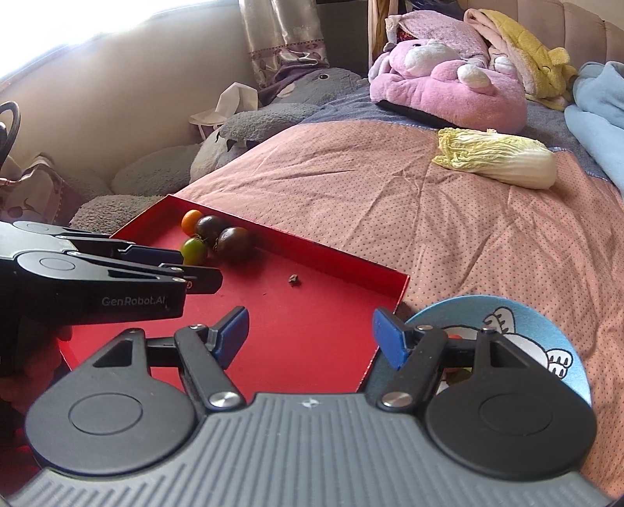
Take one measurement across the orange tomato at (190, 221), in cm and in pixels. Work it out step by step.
Physical size ≈ 3.1 cm
Opposite edges: (185, 233), (196, 209)
Size in the image = √((196 − 185)² + (233 − 209)²) = 26 px
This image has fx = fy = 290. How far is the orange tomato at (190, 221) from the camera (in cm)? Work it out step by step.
Depth = focal length × physical size ÷ size in the image = 290 × 3.1 ÷ 26 = 34.6 cm
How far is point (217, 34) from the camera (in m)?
1.12
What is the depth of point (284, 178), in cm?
41.9
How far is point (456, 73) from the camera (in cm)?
45.4
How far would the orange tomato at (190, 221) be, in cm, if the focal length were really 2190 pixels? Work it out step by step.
Depth = focal length × physical size ÷ size in the image = 2190 × 3.1 ÷ 26 = 261.1 cm
